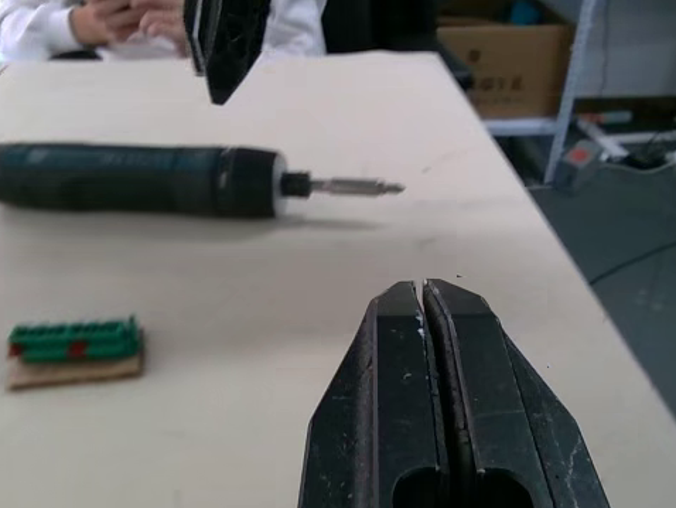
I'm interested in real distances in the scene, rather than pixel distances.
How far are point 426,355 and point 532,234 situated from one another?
25.7 cm

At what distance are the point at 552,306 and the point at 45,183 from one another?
10.68 inches

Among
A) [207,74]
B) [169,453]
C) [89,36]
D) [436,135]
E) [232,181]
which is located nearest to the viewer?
[169,453]

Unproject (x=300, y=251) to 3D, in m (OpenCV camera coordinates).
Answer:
(-0.019, -0.001, 0.296)

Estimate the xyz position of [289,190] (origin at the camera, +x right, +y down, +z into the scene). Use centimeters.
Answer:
(-2.6, -3.5, 31.1)

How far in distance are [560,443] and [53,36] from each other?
95.7 cm

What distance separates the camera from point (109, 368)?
0.746ft

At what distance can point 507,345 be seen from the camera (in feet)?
0.235

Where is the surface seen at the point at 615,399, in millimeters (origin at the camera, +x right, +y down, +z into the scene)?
(112, 59, 218)

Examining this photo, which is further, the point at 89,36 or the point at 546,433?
the point at 89,36

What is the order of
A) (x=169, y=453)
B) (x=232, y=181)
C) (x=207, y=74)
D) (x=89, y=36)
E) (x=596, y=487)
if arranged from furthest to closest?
(x=89, y=36) → (x=232, y=181) → (x=207, y=74) → (x=169, y=453) → (x=596, y=487)

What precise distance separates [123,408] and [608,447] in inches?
7.21

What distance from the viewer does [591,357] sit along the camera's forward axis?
236mm

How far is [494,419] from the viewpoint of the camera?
0.204 feet

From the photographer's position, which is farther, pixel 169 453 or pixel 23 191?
pixel 23 191

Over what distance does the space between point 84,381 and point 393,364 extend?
0.193 meters

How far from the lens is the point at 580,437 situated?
0.200 feet

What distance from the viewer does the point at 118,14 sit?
74.6 centimetres

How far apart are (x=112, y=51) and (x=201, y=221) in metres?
0.615

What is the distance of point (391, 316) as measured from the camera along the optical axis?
0.255ft

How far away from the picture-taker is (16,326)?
24.9cm

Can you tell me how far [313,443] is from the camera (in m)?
0.063

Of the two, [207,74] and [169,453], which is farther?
[207,74]
